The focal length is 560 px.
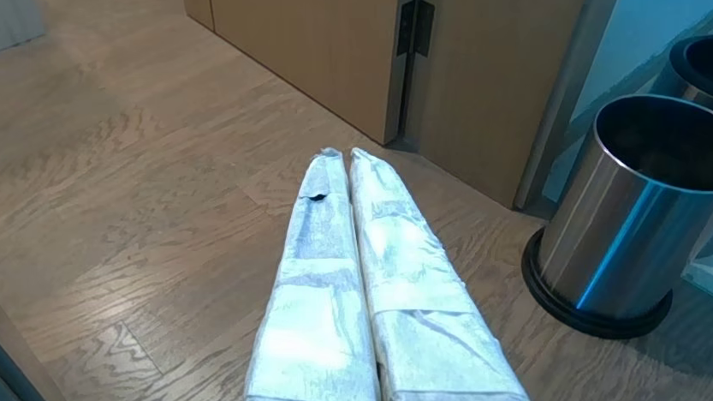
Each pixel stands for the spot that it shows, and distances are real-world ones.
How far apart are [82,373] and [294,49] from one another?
0.81 m

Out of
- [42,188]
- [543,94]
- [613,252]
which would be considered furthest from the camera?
[42,188]

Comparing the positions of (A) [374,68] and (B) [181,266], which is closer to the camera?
(B) [181,266]

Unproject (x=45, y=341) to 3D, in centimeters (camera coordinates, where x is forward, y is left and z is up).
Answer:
(82.6, 48.6, -22.1)

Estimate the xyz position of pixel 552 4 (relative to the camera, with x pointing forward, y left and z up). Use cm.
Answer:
(83.0, -27.6, 28.0)

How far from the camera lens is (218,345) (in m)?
0.85

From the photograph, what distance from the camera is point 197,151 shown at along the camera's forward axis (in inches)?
46.00

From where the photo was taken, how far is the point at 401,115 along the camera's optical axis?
46.58 inches

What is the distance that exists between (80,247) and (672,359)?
979 mm

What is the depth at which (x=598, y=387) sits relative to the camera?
0.84m

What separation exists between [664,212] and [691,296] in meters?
0.31

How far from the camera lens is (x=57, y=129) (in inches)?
47.01

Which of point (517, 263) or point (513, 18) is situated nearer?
point (513, 18)

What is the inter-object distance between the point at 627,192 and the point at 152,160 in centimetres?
87.1

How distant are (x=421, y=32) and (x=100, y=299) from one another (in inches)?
28.68

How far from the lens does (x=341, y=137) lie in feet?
4.02

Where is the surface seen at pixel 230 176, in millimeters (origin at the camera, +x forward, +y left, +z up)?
(1117, 258, 47)

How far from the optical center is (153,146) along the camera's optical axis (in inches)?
46.25

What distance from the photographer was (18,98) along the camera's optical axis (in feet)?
4.16

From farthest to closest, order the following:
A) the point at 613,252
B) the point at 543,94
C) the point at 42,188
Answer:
the point at 42,188 → the point at 543,94 → the point at 613,252

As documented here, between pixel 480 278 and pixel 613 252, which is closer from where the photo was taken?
pixel 613 252

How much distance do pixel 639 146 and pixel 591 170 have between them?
14.7cm

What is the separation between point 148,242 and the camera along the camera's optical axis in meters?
0.99
